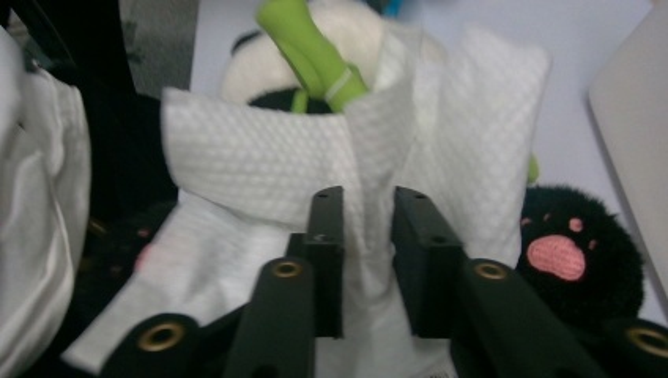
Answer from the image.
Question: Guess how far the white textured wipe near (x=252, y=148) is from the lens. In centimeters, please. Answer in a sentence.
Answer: Measured from the camera, the white textured wipe near (x=252, y=148) is 14.7 cm away.

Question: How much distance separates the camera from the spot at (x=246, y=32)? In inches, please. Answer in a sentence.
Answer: Measured from the camera, the spot at (x=246, y=32) is 12.5 in away.

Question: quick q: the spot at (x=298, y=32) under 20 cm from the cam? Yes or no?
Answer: Yes

